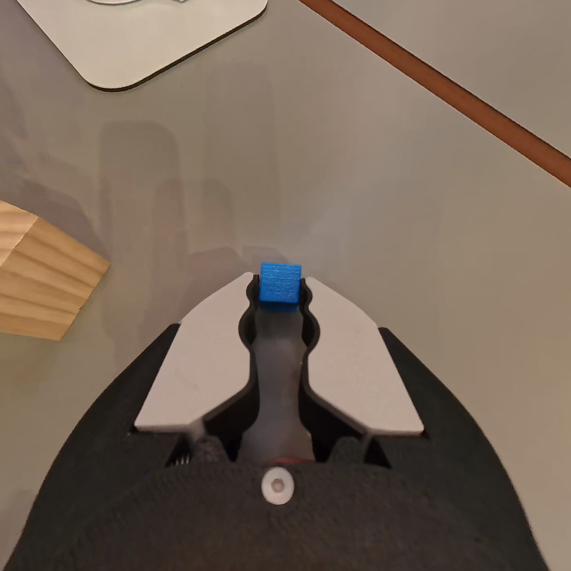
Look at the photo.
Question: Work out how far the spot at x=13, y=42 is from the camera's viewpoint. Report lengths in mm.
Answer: 219 millimeters

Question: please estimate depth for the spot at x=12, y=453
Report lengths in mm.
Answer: 128 millimeters

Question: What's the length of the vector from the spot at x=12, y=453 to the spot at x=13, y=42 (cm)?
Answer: 31 centimeters

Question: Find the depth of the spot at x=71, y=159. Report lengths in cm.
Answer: 18 centimeters

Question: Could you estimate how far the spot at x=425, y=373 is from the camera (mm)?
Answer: 78 millimeters

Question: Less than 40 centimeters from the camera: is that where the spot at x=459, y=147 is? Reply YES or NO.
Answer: YES

